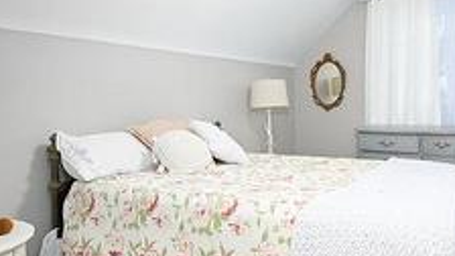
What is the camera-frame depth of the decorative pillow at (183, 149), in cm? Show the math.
Edges: (152, 152), (211, 152)
Actual size parallel to the image plane ≈ 37.3 cm
Size in pixels = 211 - 152 = 59 px
Focal length ≈ 400 px
Distance = focal length * actual size / size in pixels = 400 * 37.3 / 59 = 252.9 cm
